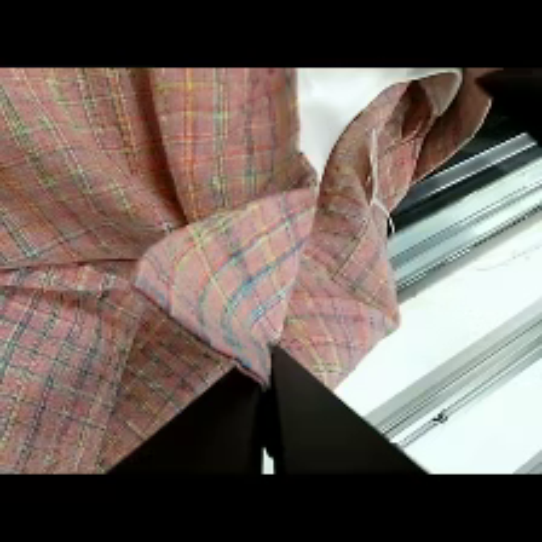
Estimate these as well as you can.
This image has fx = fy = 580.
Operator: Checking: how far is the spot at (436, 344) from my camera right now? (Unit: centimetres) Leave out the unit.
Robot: 39.0
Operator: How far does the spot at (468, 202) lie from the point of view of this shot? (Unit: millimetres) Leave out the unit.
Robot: 394
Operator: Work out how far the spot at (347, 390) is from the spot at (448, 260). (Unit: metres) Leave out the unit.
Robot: 0.114
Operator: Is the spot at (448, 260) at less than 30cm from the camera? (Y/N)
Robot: N.
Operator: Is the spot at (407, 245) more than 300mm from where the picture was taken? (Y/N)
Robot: Y.
